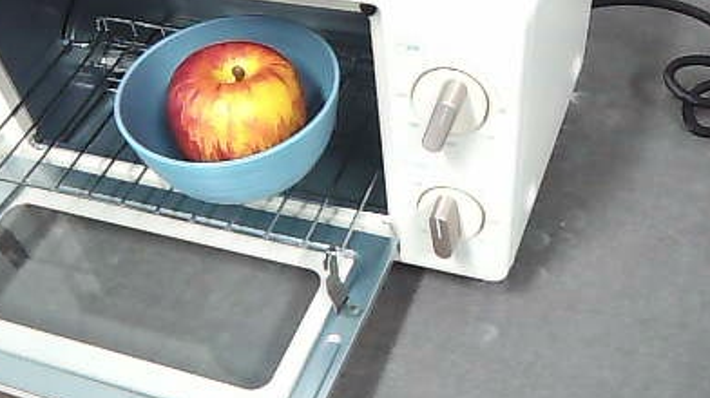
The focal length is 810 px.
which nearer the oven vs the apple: the apple
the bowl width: 11.6 cm
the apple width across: 7.2 cm
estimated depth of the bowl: 41.1 cm
